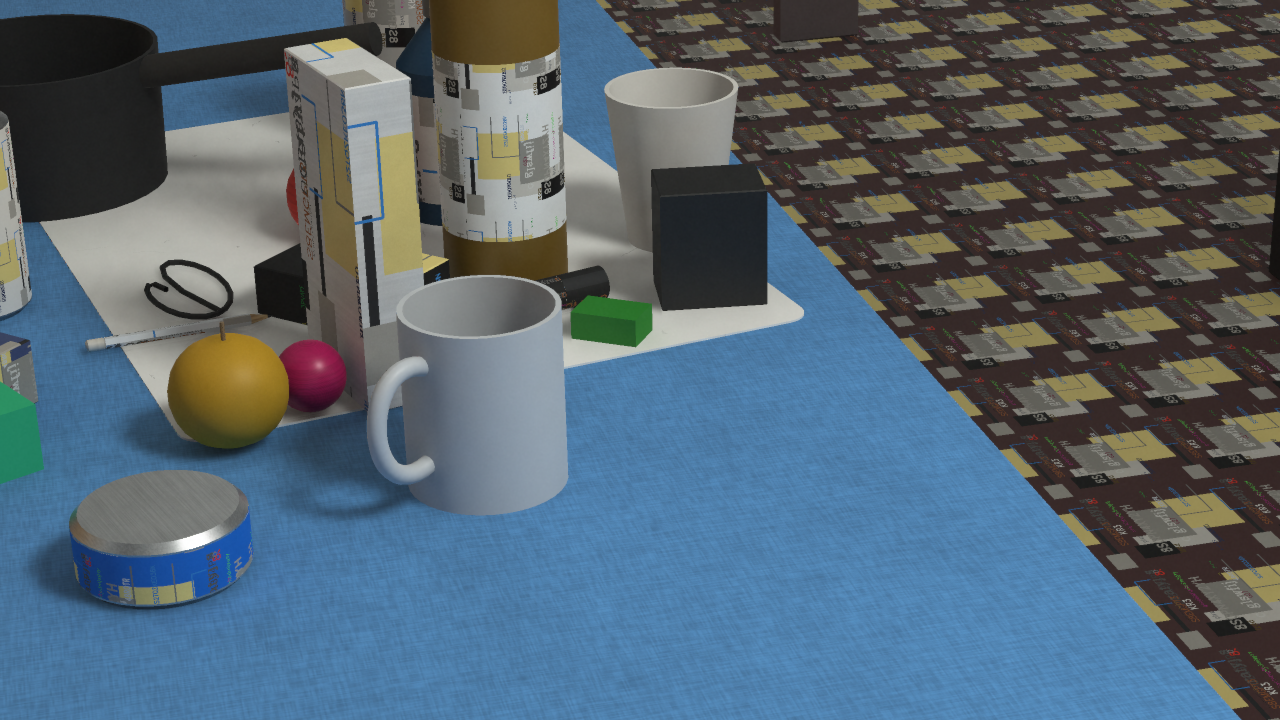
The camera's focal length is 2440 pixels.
The camera is separated from the pencil at 172,331 by one hundred forty-four centimetres.
The z-distance from the camera to the cup at 666,132 is one hundred fifty centimetres.
The camera sees the surface at 162,40 at a depth of two hundred one centimetres.
